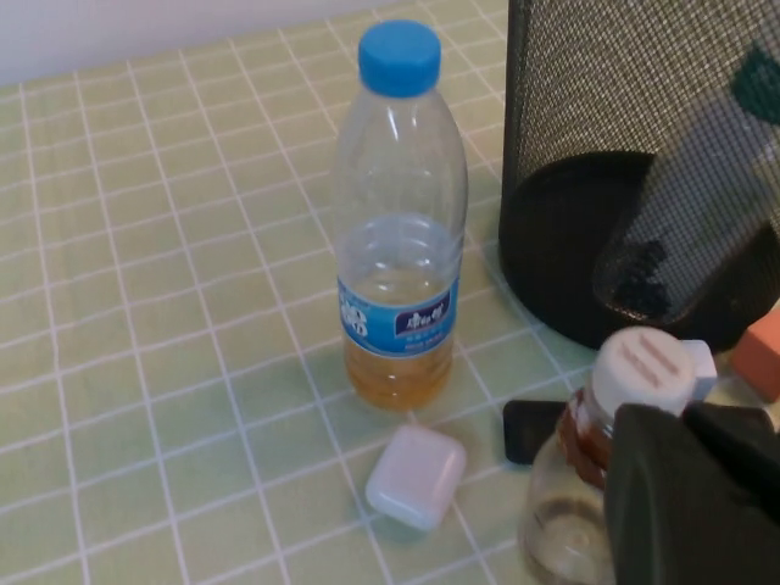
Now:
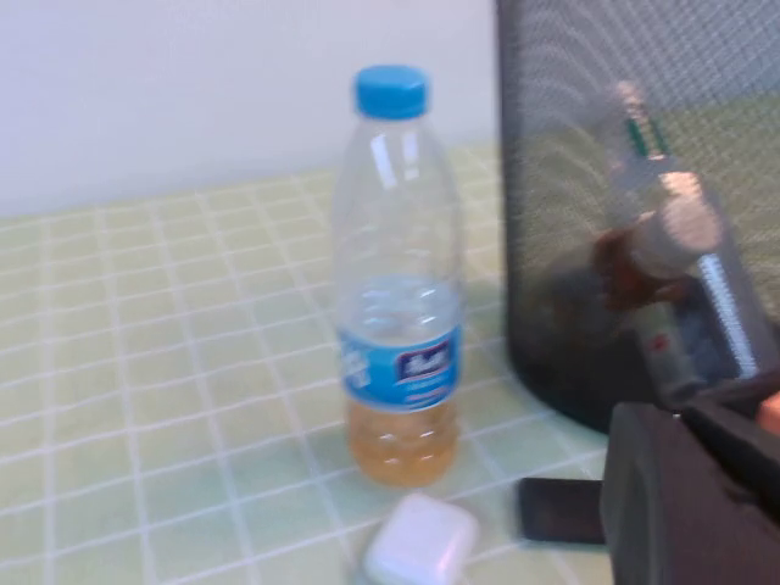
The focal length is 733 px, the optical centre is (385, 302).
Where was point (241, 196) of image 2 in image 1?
[227, 60]
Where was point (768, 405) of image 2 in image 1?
[754, 330]
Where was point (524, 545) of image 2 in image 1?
[508, 467]
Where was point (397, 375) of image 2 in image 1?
[396, 330]
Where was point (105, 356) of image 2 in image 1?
[103, 264]
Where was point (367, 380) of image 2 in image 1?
[366, 332]
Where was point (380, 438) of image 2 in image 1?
[378, 375]
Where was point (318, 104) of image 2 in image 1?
out of view
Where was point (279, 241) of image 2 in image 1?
[271, 121]
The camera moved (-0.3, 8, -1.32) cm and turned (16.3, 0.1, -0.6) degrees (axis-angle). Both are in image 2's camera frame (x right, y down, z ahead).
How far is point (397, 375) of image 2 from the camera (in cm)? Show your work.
Same point in image 1: (396, 330)
Lens distortion: small
Corrected for the turn = (396, 330) rotated by (-16.3, -0.1, 0.6) degrees = (394, 547)
Disparity in y = 547 - 375 = 172 px
Pixels from centre = 547 - 302 = 245 px
Depth = (focal length * move down - pixels from centre * move ahead) / disparity = (733 * 8 - 245 * (-1.32)) / 172 = (5864 - (-323.4)) / 172 = 6187.4 / 172 = 36.0 cm
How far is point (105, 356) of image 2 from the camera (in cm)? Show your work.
Same point in image 1: (103, 264)
Lens distortion: small
Corrected for the turn = (103, 264) rotated by (-16.3, -0.1, 0.6) degrees = (94, 473)
Disparity in y = 473 - 356 = 117 px
Pixels from centre = 473 - 302 = 171 px
Depth = (focal length * move down - pixels from centre * move ahead) / disparity = (733 * 8 - 171 * (-1.32)) / 117 = (5864 - (-225.72)) / 117 = 6089.72 / 117 = 52.0 cm
